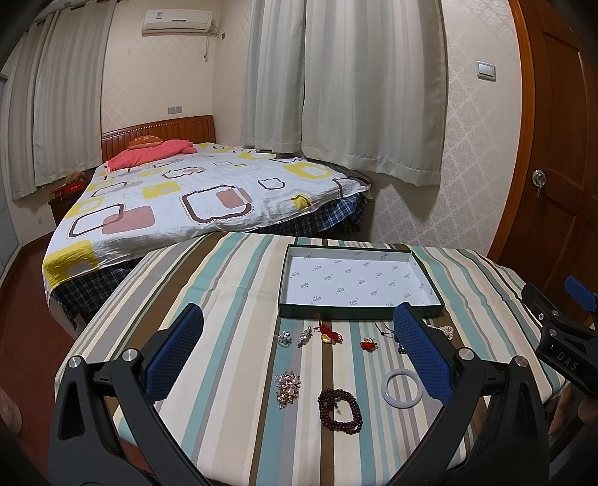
Input: Depth to the striped tablecloth at (232, 284), please.
Output: The camera is 47.8 cm from the striped tablecloth at (232, 284).
Input: depth check: pixel (312, 58) vs pixel (175, 94), which is farther
Output: Pixel (175, 94) is the farther one.
Input: Tell me how far into the scene pixel (205, 123) sits, measured from the camera.
Output: Its depth is about 237.3 cm.
Input: What's the z-distance of pixel (434, 360) from the camera?
Output: Depth: 6.7 cm.
Input: distance camera pixel (489, 168)
Output: 70.1 cm.
